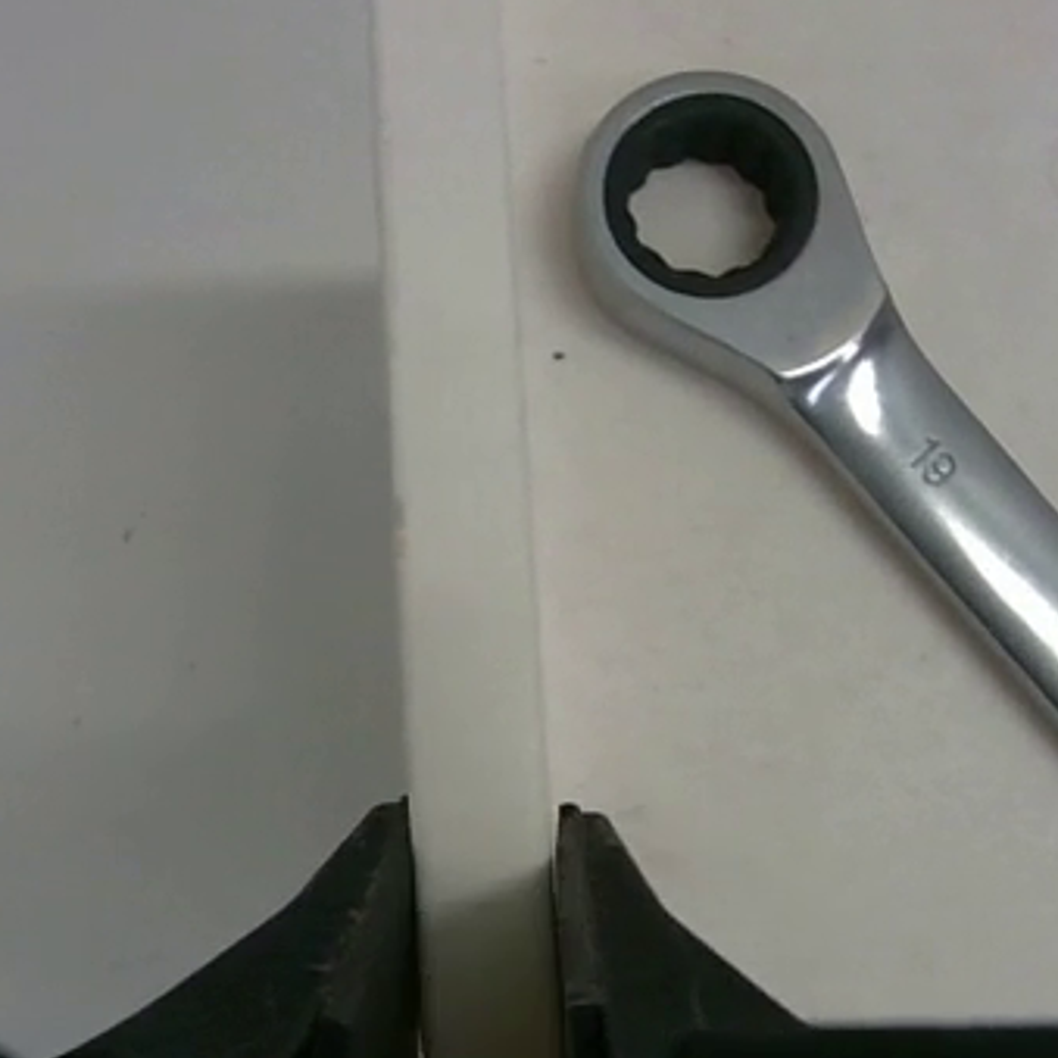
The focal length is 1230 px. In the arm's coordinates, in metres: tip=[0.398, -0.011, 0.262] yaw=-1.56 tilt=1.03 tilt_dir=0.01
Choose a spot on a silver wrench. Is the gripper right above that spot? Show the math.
Silver wrench: pixel (1009, 572)
Spot straight below the gripper: (496, 833)
Offset right in the picture ≈ 0.068 m
Offset up in the picture ≈ 0.035 m
Picture right, in the arm's axes = (cos(yaw), sin(yaw)) = (cos(-1.56), sin(-1.56)) = (0.011, -1.000)
Picture up, in the arm's axes = (-sin(yaw), cos(yaw)) = (1.000, 0.011)
Move = offset right × picture right + offset up × picture up = 0.068 × (0.011, -1.000) + 0.035 × (1.000, 0.011) = (0.036, -0.068) m
Target = tip + move = (0.398, -0.011) + (0.036, -0.068) = (0.434, -0.079) m
Length of the move = √(0.036² + (-0.068)²) = 0.077 m
Lined up (within 0.02 m)? 0.077 ≥ 0.02, so no
